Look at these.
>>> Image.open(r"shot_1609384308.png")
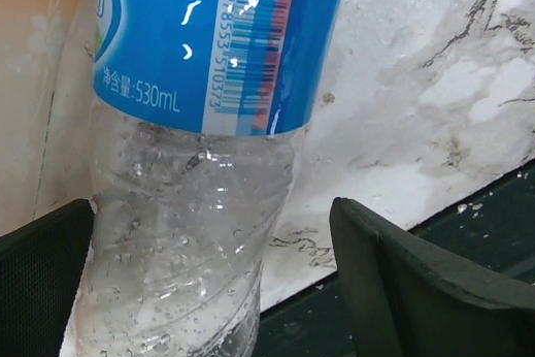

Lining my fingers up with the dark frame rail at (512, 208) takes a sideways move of 126 mm to the right.
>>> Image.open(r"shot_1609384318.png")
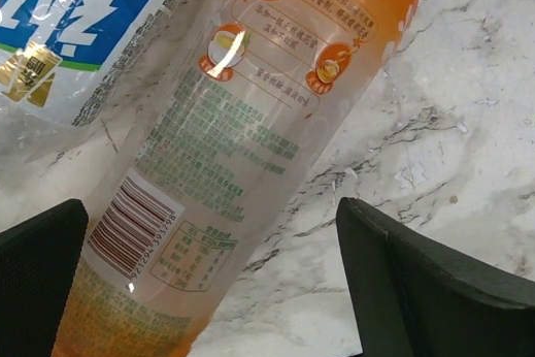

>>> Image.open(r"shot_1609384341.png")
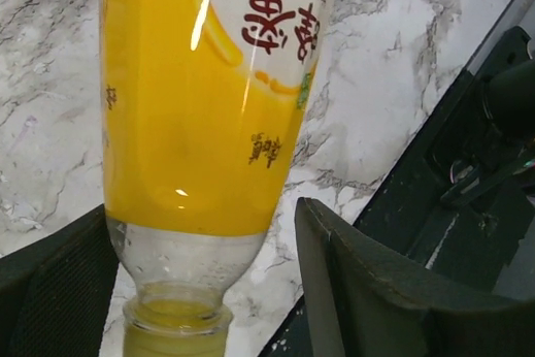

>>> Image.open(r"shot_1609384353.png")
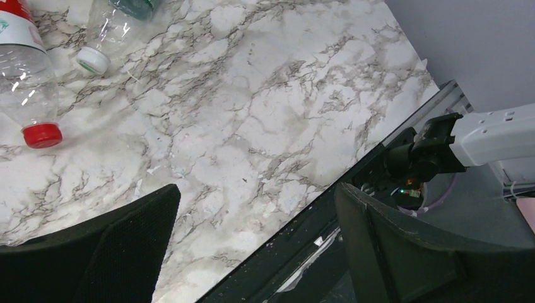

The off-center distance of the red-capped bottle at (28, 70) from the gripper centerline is 254 mm to the left.
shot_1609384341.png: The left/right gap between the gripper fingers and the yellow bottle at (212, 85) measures 3 mm to the right.
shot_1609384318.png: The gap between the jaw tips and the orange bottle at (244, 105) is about 38 mm.
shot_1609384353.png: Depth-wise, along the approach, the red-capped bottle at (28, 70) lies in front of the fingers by 180 mm.
